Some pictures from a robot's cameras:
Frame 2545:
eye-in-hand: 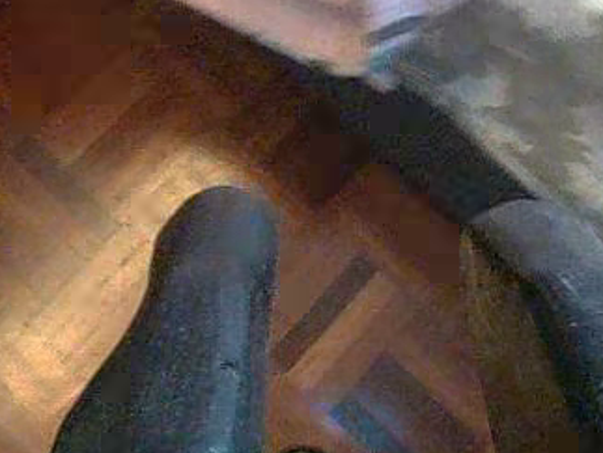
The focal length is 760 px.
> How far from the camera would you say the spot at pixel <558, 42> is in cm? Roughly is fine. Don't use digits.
Thirty-four centimetres.
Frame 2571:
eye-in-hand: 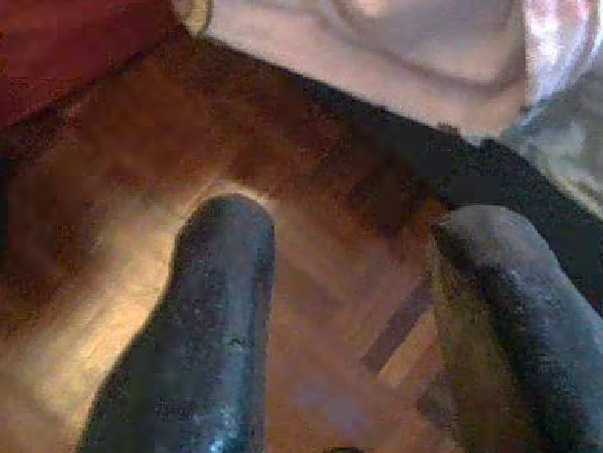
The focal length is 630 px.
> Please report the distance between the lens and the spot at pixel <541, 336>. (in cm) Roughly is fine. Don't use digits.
Seven centimetres.
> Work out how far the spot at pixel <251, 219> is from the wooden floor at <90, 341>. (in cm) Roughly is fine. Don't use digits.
Sixty-one centimetres.
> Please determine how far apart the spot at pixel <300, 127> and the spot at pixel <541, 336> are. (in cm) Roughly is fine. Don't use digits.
Sixty-four centimetres.
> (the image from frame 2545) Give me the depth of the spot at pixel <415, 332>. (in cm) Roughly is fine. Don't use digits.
Sixty-eight centimetres.
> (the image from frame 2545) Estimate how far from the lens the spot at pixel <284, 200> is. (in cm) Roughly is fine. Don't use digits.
Sixty-nine centimetres.
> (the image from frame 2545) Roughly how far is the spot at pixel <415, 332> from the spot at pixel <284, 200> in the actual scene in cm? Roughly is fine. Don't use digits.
Seventeen centimetres.
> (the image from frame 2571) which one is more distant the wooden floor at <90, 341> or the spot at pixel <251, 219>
The wooden floor at <90, 341>.
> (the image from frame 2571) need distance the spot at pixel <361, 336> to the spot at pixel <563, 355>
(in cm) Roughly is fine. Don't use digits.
Sixty-one centimetres.
